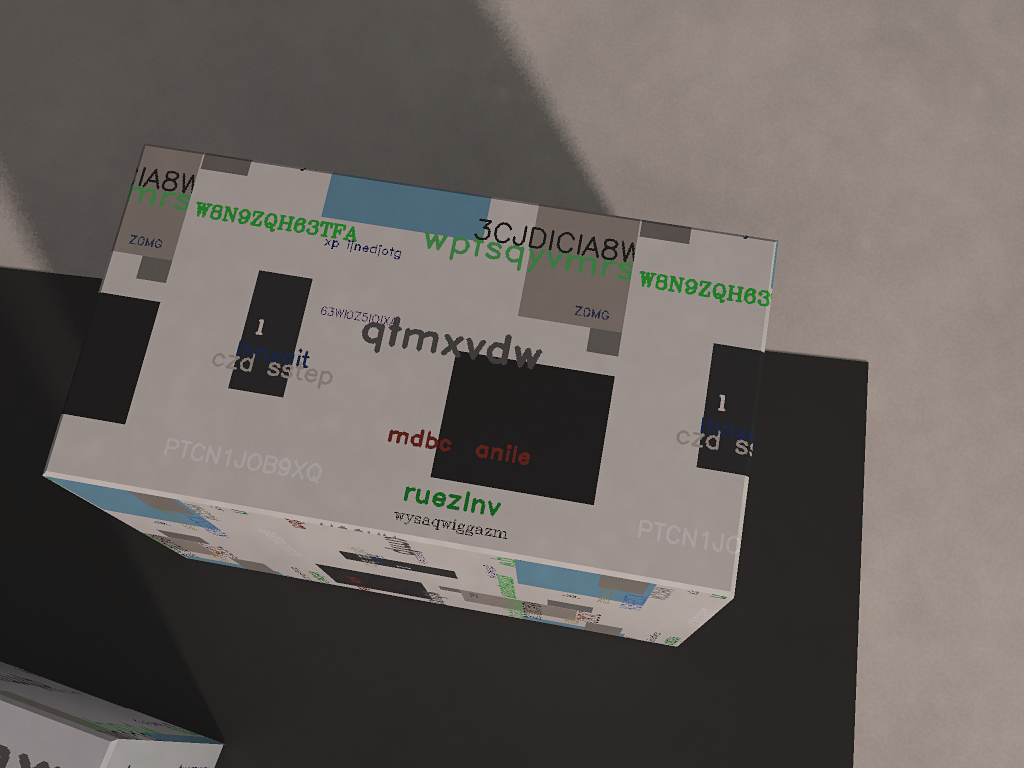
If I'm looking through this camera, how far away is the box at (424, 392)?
Somewhere near 0.209 m.
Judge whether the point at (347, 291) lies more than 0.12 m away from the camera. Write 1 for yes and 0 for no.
1
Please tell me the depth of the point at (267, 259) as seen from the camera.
Approximately 0.217 m.
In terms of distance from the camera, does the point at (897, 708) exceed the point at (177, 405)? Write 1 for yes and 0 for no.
1
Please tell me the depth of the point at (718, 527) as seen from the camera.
Roughly 0.200 m.
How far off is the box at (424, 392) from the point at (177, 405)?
That's roughly 0.044 m.
